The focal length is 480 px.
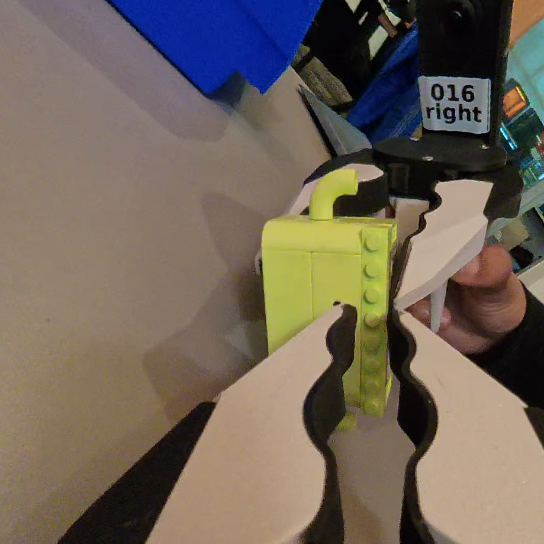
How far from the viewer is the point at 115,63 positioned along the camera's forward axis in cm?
26.7

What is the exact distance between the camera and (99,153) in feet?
0.70

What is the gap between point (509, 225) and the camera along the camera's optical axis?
3919 millimetres

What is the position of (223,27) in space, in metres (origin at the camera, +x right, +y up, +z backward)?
(-0.018, 0.121, -0.290)

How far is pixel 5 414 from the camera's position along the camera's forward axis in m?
0.13

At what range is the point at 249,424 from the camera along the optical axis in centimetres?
8.9

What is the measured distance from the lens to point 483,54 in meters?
0.24

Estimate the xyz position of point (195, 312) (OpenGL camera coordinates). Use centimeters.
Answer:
(-2.6, -1.8, -19.3)

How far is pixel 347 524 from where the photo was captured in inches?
6.81

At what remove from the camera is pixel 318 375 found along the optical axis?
0.330 feet

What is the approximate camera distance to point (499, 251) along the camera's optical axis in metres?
0.22
